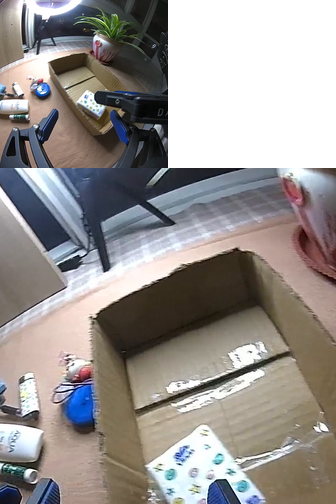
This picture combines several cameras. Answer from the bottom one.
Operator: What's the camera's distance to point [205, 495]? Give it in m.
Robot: 0.16 m
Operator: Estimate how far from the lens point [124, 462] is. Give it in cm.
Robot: 20 cm
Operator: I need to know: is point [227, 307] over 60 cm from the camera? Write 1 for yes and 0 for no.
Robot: 0
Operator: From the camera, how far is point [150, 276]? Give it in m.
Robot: 0.40 m
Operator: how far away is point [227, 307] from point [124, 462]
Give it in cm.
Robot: 19 cm
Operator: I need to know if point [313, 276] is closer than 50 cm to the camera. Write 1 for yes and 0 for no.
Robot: 1
